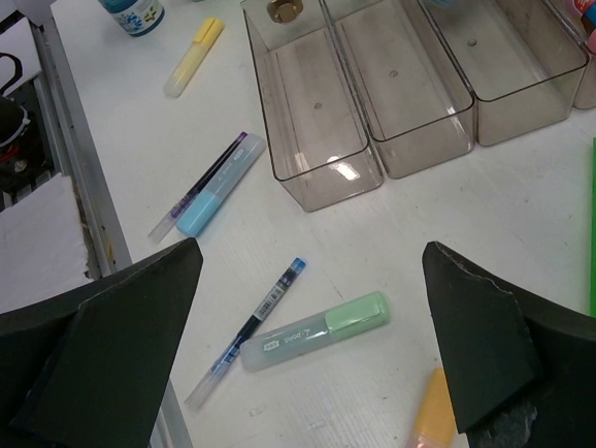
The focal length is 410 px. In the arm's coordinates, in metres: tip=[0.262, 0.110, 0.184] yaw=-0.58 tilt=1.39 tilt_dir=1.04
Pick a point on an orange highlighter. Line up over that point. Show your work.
Orange highlighter: pixel (434, 427)
Going straight down, the gripper lands at: (386, 337)
Offset right in the image: about 0.028 m
Offset up in the image: about -0.058 m
Image right, in the arm's axes = (cos(yaw), sin(yaw)) = (cos(-0.58), sin(-0.58)) = (0.836, -0.548)
Image up, in the arm's axes = (-sin(yaw), cos(yaw)) = (0.548, 0.836)
Move = offset right * image right + offset up * image up = 0.028 * (0.836, -0.548) + (-0.058) * (0.548, 0.836) = (-0.008, -0.064) m
New position = tip + move = (0.262, 0.110) + (-0.008, -0.064) = (0.254, 0.046) m
Distance to move = sqrt((-0.008)^2 + (-0.064)^2) = 0.064 m
Lined up already (within 0.02 m)? 0.064 >= 0.02, so no
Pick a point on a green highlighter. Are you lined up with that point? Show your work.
Green highlighter: pixel (365, 313)
Going straight down, the gripper lands at: (386, 337)
Offset right in the image: about -0.011 m
Offset up in the image: about 0.015 m
Image right, in the arm's axes = (cos(yaw), sin(yaw)) = (cos(-0.58), sin(-0.58)) = (0.836, -0.548)
Image up, in the arm's axes = (-sin(yaw), cos(yaw)) = (0.548, 0.836)
Move = offset right * image right + offset up * image up = -0.011 * (0.836, -0.548) + 0.015 * (0.548, 0.836) = (-0.001, 0.019) m
New position = tip + move = (0.262, 0.110) + (-0.001, 0.019) = (0.261, 0.129) m
Distance to move = sqrt((-0.001)^2 + 0.019^2) = 0.019 m
Lined up (within 0.02 m)? 0.019 < 0.02, so yes
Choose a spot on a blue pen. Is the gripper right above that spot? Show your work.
Blue pen: pixel (202, 390)
Going straight down, the gripper lands at: (386, 337)
Offset right in the image: about -0.148 m
Offset up in the image: about -0.033 m
Image right, in the arm's axes = (cos(yaw), sin(yaw)) = (cos(-0.58), sin(-0.58)) = (0.836, -0.548)
Image up, in the arm's axes = (-sin(yaw), cos(yaw)) = (0.548, 0.836)
Move = offset right * image right + offset up * image up = -0.148 * (0.836, -0.548) + (-0.033) * (0.548, 0.836) = (-0.142, 0.054) m
New position = tip + move = (0.262, 0.110) + (-0.142, 0.054) = (0.120, 0.164) m
Distance to move = sqrt((-0.142)^2 + 0.054^2) = 0.152 m
Lined up (within 0.02 m)? 0.152 >= 0.02, so no
